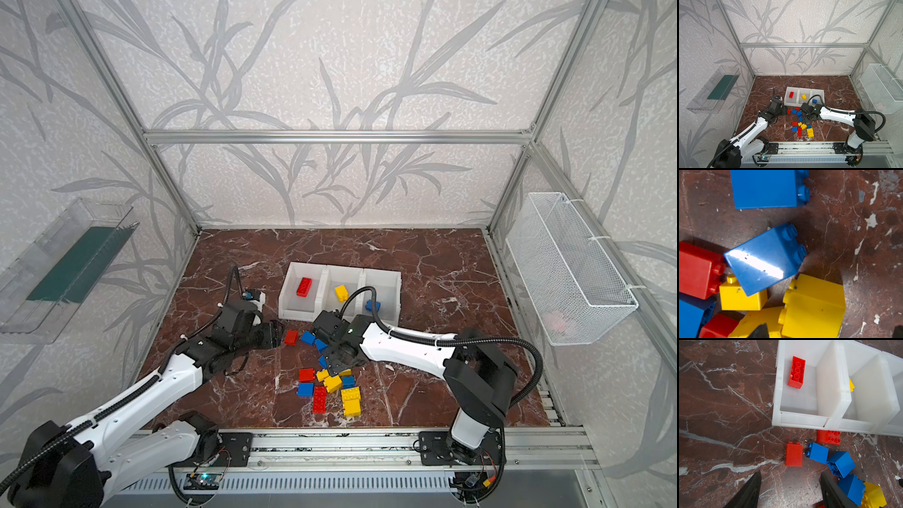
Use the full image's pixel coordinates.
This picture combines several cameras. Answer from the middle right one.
Determine the additional camera distance of the spot at (770,337) over the spot at (794,205). 1.2 inches
need distance the spot at (866,210) to the yellow lego at (814,309) 3.1 inches
Is the yellow lego at (814,309) in excess of 10 inches from the lens? Write 1 for yes and 0 for no. 0
depth of the spot at (729,205) 5.8 inches
Ranking the spot at (706,306) and the spot at (740,249) by distance from the camera, which comes out farther? the spot at (706,306)
Measure the straight-line distance from the spot at (887,260) to the spot at (770,337). 4.1 inches
Could you work out the distance between the spot at (794,205) and the spot at (729,205)? 2.7 inches
